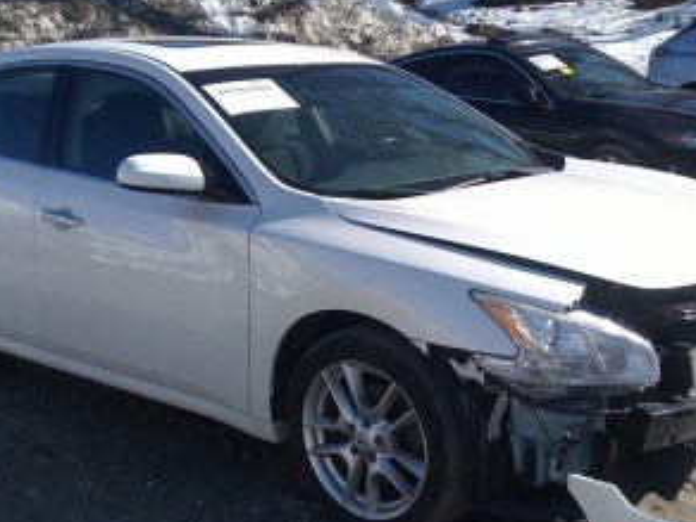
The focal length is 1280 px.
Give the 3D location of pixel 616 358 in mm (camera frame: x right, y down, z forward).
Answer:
(806, 294, 3811)

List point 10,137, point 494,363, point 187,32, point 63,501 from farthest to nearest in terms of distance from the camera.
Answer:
point 187,32
point 10,137
point 63,501
point 494,363

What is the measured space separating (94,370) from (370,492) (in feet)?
4.81

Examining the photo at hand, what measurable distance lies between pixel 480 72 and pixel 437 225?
6355 millimetres

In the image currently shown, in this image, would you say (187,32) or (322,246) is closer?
(322,246)

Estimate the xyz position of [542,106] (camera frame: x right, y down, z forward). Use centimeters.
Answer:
(151, -120, 999)

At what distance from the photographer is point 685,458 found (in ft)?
13.8

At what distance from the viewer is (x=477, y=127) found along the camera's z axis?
18.3 ft

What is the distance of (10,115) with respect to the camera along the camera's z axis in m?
5.66

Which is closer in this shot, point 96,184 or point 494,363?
point 494,363

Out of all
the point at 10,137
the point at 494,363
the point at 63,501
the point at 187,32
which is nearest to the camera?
the point at 494,363

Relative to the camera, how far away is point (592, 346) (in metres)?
3.80

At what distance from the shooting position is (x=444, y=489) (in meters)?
3.98

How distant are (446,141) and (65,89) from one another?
1.61 metres

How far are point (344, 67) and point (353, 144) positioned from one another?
0.69 m

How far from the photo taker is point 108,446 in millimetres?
5247

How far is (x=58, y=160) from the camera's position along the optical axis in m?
5.34

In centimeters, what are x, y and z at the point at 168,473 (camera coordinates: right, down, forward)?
(-70, 82, 495)

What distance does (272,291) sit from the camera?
4.41 m

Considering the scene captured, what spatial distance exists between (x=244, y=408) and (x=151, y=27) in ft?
37.5

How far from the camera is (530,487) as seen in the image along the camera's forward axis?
4.00 meters

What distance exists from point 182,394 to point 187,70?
1275mm
